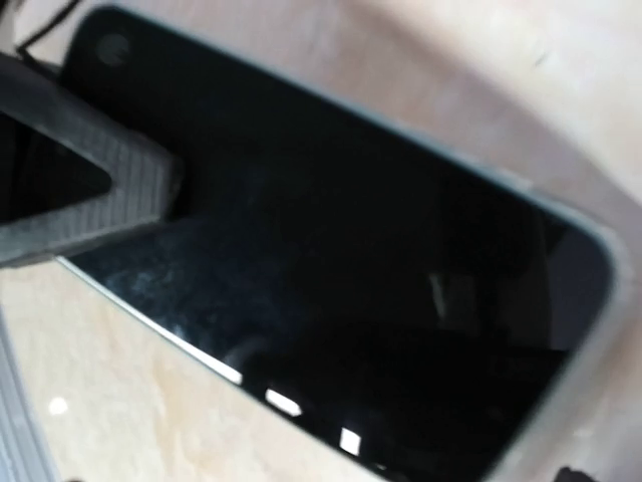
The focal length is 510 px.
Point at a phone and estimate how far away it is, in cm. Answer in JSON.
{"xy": [395, 298], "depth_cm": 10.4}
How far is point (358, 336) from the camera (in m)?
0.11
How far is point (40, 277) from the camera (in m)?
0.30
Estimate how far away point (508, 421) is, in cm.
9.8
